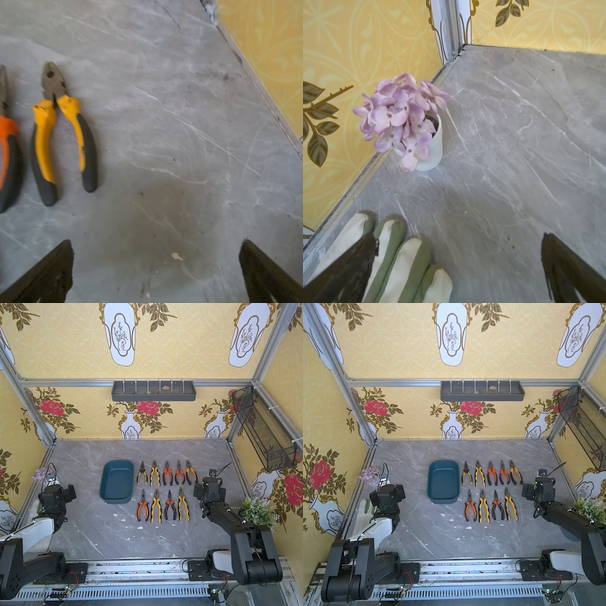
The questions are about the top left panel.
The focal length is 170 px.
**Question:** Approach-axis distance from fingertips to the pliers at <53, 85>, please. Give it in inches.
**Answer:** 5.8 inches

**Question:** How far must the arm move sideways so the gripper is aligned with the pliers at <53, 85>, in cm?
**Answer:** 11.9 centimeters to the left

